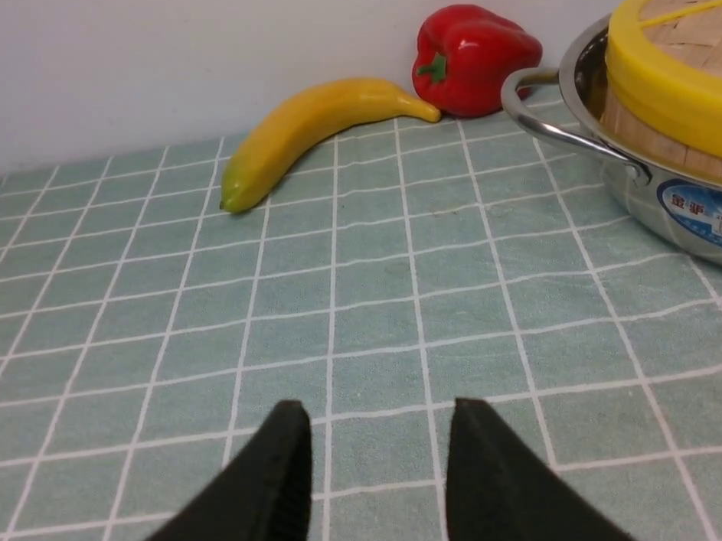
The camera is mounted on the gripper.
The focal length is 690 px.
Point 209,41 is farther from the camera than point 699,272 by 16.4 centimetres.
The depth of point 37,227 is 49.6 centimetres.
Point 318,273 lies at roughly 40.3 centimetres from the camera.
